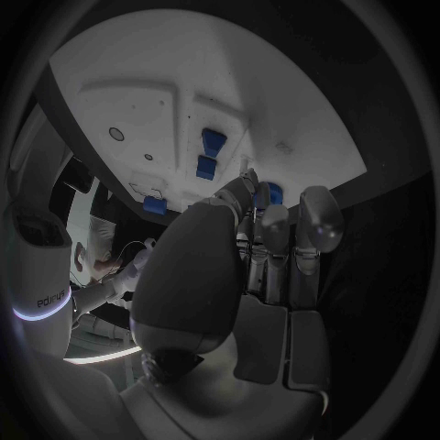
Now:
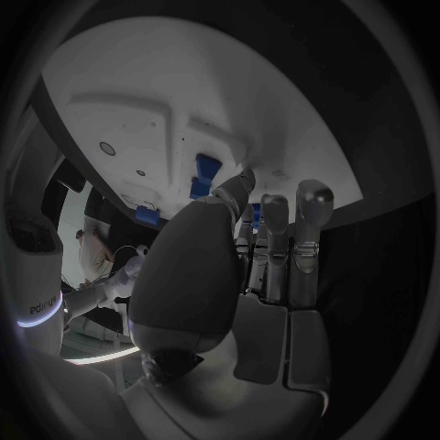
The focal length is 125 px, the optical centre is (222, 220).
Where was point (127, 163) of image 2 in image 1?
[135, 148]
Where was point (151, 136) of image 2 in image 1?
[159, 115]
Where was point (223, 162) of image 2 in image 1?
[227, 136]
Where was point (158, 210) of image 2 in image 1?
[164, 200]
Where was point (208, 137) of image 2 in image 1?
[213, 110]
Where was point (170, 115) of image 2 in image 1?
[177, 94]
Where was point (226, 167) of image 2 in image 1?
[231, 140]
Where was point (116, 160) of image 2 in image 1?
[125, 146]
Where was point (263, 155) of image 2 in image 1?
[266, 127]
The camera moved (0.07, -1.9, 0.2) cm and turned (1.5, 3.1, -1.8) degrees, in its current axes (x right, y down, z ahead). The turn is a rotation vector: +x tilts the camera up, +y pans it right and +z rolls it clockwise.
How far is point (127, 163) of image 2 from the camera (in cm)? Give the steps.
Same point in image 1: (135, 148)
Lens distortion: too large to triangulate
Depth ≈ 12.7 cm
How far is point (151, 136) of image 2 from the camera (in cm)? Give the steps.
Same point in image 1: (159, 115)
Lens distortion: too large to triangulate
Depth ≈ 8.8 cm
